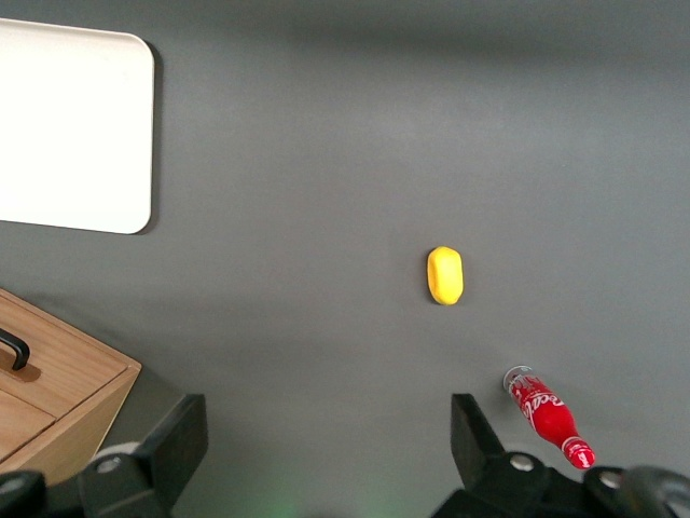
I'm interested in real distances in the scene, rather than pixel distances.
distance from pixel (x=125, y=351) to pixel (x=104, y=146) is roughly 0.303 m
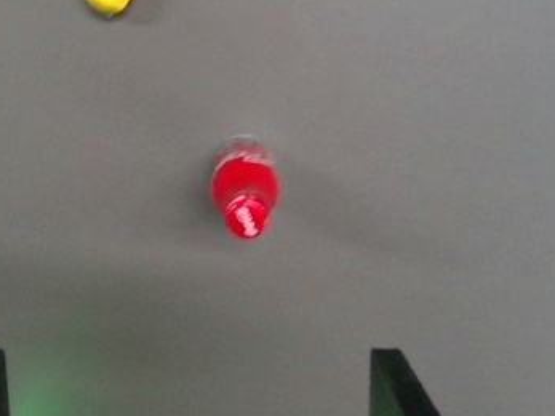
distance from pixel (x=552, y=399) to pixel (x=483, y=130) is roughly 0.288 m
